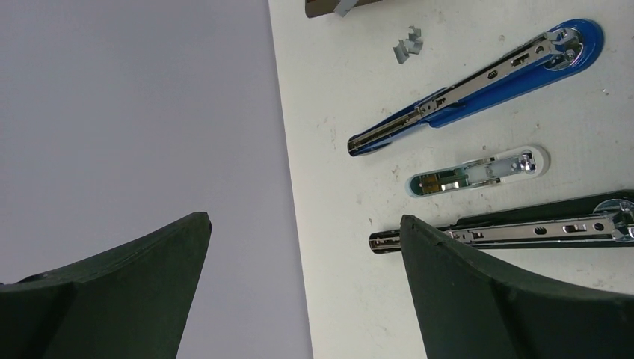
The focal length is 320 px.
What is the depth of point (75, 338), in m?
0.067
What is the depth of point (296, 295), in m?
0.731
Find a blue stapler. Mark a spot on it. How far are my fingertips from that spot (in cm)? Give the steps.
Where the fingertips would meet: pixel (303, 220), depth ~ 14.9 cm
Blue stapler: pixel (562, 51), depth ~ 22.1 cm
Ahead = object depth - fingertip depth = 22.1 - 14.9 = 7.2 cm
Right of the fingertips ~ 17.6 cm
Down from the fingertips ~ -10.8 cm
Straight-line distance = sqrt(ahead**2 + right**2 + down**2) = sqrt(7.2**2 + 17.6**2 + (-10.8)**2) = 21.9 cm
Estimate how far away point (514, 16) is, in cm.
26.1
